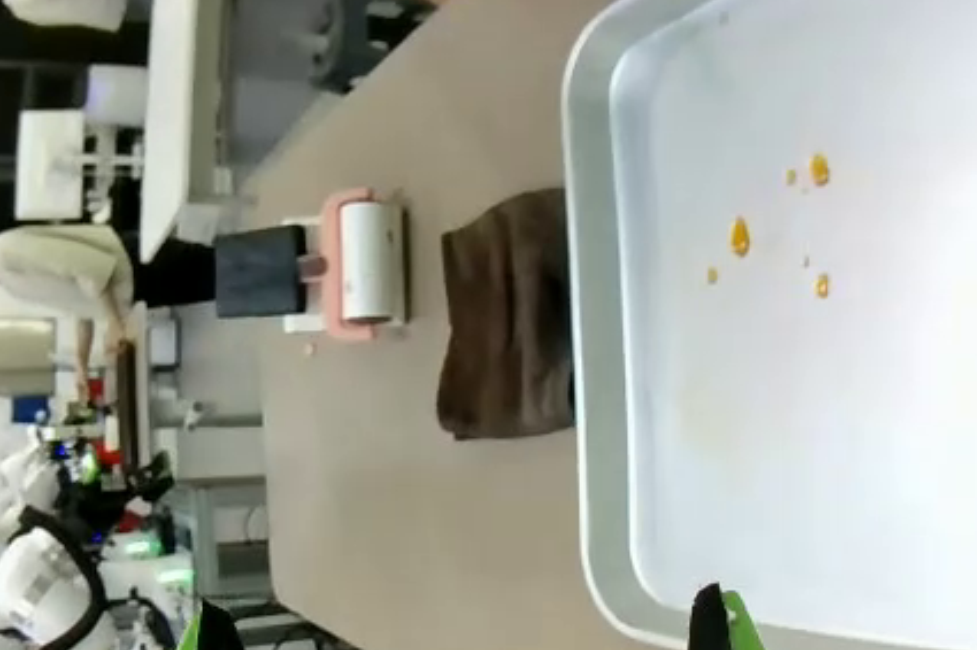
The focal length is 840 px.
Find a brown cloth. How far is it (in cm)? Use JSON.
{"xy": [506, 382], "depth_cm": 57.1}
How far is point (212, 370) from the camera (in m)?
4.782
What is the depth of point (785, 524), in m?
0.379
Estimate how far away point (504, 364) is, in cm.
57.5
